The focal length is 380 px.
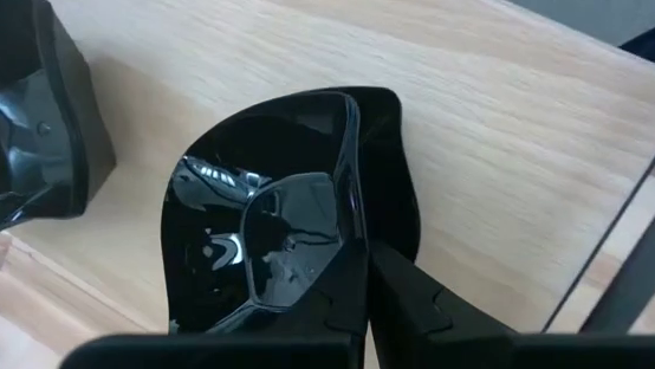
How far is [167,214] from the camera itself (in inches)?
5.48

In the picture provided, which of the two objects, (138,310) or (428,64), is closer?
(428,64)

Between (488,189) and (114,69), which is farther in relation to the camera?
(114,69)

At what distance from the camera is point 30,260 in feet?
1.258

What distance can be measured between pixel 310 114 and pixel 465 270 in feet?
0.280

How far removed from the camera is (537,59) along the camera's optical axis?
14.1cm

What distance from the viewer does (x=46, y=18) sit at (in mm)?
146

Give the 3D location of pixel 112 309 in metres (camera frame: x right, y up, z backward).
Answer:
(-0.205, -0.119, -0.365)

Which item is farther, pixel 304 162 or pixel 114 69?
pixel 114 69

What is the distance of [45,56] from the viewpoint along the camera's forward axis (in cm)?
14.6

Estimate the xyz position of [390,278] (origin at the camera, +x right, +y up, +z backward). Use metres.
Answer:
(0.013, -0.020, -0.080)

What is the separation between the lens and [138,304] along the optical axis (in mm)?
183

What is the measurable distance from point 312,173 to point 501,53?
0.085 meters

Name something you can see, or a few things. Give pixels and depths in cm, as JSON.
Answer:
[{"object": "wavy square plate", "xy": [11, 116], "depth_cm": 15.8}]

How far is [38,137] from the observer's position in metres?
0.153

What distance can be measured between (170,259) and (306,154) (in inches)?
2.47

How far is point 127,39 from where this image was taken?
0.176 meters

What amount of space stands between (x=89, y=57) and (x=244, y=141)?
0.349 feet
